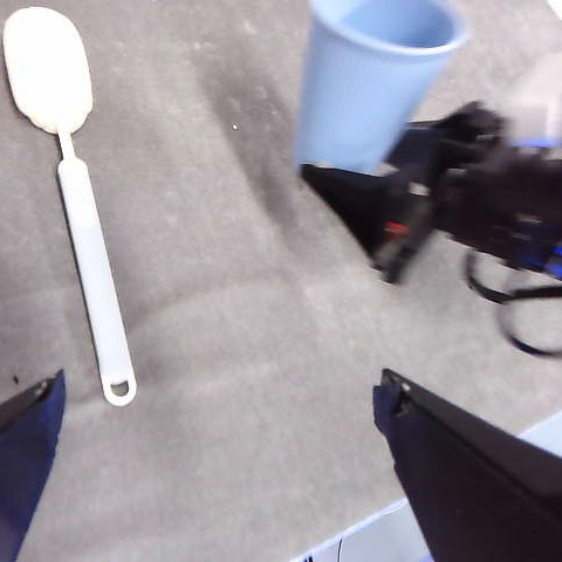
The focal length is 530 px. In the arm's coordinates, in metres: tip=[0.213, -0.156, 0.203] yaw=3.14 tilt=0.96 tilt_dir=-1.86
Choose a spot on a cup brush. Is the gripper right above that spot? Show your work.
Cup brush: pixel (86, 245)
Where the gripper would land: (88, 505)
Offset right in the image ≈ -0.024 m
Offset up in the image ≈ 0.150 m
Image right, in the arm's axes = (cos(yaw), sin(yaw)) = (cos(3.14), sin(3.14)) = (-1.000, 0.002)
Image up, in the arm's axes = (-sin(yaw), cos(yaw)) = (-0.002, -1.000)
Move = offset right * image right + offset up * image up = -0.024 * (-1.000, 0.002) + 0.150 * (-0.002, -1.000) = (0.024, -0.150) m
New position = tip + move = (0.213, -0.156) + (0.024, -0.150) = (0.237, -0.306) m
Distance to move = sqrt(0.024^2 + (-0.150)^2) = 0.152 m
Lined up (within 0.02 m)? 0.152 >= 0.02, so no
